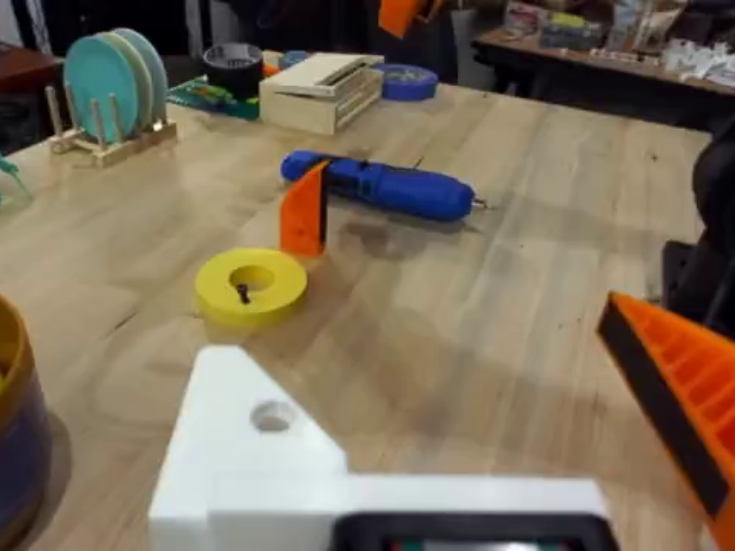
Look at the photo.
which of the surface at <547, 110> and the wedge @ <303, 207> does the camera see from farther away the surface at <547, 110>
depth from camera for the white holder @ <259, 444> 12cm
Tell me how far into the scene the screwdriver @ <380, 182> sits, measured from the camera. 56cm
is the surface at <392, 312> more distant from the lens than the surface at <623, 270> nope
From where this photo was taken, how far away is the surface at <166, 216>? 54cm
